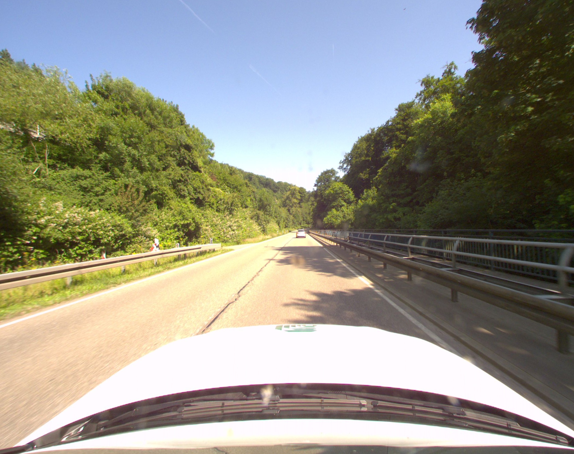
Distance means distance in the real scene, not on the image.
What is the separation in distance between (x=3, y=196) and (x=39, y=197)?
10.5 ft

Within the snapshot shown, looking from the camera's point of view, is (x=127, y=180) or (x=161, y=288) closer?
(x=161, y=288)

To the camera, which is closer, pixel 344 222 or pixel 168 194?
pixel 168 194

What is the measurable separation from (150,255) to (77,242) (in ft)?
18.5

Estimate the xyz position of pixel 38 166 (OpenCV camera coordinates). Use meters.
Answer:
(-16.07, -3.85, 16.96)

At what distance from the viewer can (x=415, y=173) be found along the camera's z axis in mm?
37810

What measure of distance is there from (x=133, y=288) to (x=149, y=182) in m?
16.2

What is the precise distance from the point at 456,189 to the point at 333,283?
1931 centimetres

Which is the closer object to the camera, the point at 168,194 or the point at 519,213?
the point at 519,213

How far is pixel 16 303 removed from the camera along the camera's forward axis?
488 cm

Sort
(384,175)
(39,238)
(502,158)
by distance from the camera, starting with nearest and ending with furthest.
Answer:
(39,238) < (502,158) < (384,175)

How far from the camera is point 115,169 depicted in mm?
18303

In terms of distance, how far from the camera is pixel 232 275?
25.3 feet

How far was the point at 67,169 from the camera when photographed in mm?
18404

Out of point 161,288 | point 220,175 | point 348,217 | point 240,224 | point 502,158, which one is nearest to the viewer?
point 161,288

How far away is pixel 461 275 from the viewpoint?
4.05 meters

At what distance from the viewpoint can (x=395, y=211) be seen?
112 ft

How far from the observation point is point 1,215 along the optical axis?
10.5 metres

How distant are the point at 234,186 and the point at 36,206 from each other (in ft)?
103

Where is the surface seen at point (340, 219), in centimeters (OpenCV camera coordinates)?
(1391, -181, 6569)

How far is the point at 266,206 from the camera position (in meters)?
46.1

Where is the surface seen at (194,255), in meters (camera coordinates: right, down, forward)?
(-4.99, 1.55, 13.97)

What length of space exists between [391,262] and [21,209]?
15.3 m
